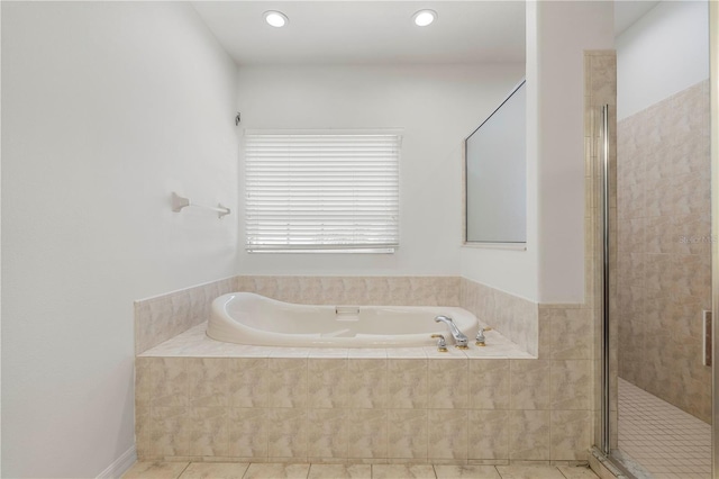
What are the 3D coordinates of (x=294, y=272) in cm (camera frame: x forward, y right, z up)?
(276, -52, -26)

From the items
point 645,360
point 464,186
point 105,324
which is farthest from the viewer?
point 464,186

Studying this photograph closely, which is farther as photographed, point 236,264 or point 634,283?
point 236,264

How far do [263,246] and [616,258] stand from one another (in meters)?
2.27

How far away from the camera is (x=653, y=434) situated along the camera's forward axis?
1.55 metres

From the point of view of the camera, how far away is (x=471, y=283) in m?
2.46

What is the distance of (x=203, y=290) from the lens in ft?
7.29

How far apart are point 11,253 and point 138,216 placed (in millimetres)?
592

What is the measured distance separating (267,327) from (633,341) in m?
2.14

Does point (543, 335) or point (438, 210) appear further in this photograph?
point (438, 210)

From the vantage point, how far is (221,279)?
2510 millimetres

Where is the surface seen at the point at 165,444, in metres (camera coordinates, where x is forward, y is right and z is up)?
(1.58, -0.88, -0.93)

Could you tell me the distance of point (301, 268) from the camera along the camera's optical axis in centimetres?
276

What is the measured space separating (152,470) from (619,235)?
241 cm

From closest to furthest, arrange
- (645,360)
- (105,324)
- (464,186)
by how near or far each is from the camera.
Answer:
(105,324)
(645,360)
(464,186)

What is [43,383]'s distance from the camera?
1.12m

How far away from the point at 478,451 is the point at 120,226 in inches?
73.0

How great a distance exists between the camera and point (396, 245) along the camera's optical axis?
2.72 m

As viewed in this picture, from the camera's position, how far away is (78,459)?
1261 mm

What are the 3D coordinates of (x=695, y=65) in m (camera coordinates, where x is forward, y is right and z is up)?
(1.59, 1.55, 0.80)

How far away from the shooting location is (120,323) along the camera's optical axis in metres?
1.48

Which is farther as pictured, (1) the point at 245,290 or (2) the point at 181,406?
(1) the point at 245,290

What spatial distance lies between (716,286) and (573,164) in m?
0.74
